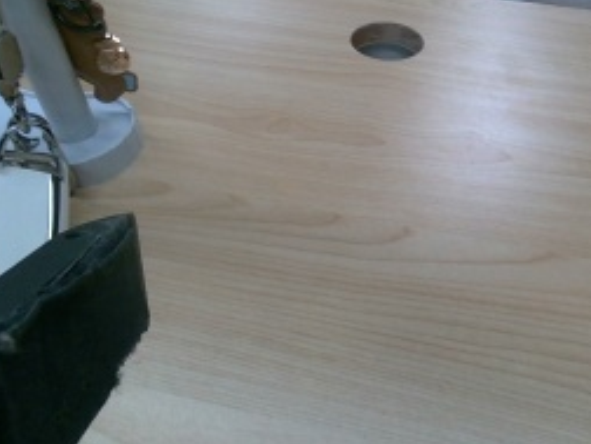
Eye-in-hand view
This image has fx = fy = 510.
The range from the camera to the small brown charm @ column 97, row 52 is 246 mm.
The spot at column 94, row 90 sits 261 mm from the camera.
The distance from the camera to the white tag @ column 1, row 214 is 218 mm.
